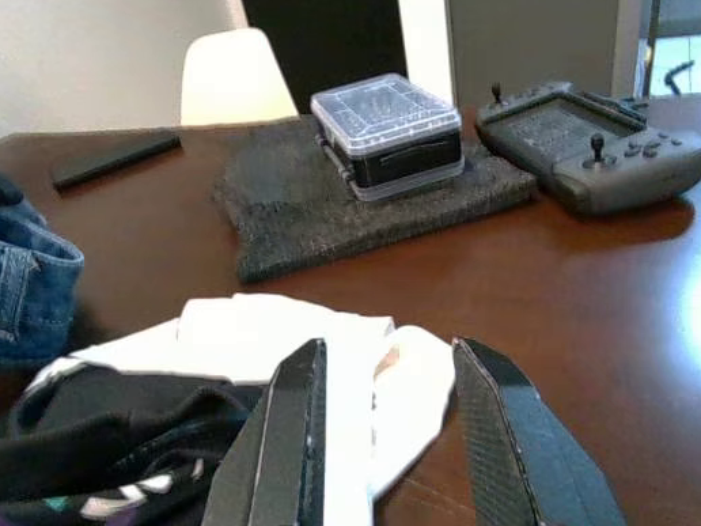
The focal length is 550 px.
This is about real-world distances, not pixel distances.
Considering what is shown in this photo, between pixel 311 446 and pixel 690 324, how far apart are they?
26.9 centimetres

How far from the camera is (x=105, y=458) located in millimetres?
170

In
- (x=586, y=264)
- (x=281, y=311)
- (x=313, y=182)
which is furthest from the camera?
(x=313, y=182)

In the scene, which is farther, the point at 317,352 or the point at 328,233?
the point at 328,233

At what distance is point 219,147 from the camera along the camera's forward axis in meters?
0.687

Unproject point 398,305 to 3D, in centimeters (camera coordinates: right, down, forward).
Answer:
(2.9, 2.7, 34.3)

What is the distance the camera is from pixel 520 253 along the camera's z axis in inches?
14.30

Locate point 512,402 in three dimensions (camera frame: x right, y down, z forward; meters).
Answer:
(0.024, 0.021, 0.083)

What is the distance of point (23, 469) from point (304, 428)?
0.129 metres

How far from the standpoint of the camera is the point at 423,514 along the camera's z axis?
0.218 meters

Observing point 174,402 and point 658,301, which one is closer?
point 174,402

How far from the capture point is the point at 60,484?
16.7cm

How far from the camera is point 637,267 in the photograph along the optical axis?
1.076 ft

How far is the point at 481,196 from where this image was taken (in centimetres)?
40.9

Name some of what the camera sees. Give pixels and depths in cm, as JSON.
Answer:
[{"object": "brown table", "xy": [671, 302], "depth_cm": 29.6}]

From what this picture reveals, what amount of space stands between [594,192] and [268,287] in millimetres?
229

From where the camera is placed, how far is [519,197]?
1.345 feet

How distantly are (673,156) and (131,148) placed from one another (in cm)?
62.6
